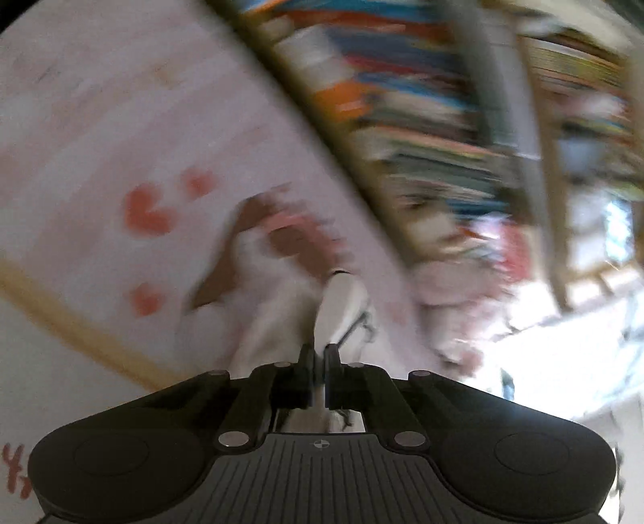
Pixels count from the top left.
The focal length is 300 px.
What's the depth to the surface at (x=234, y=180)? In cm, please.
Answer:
24.0 cm
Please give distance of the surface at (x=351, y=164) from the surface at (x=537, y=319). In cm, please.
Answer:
58.8 cm
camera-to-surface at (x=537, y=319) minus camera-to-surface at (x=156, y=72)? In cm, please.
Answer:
42.7 cm
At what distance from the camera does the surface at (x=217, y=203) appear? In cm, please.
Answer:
21.5 cm
